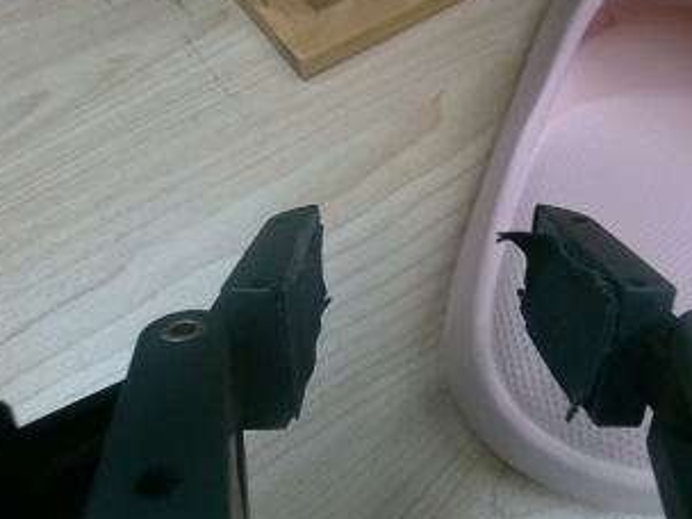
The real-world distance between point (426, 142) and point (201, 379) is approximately 6 inches.
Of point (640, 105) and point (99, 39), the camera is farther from point (99, 39).
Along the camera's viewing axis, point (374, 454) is 6 inches out.
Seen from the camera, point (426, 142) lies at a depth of 7 inches.
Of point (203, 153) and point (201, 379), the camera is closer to point (201, 379).
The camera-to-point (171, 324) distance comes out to 3 inches.
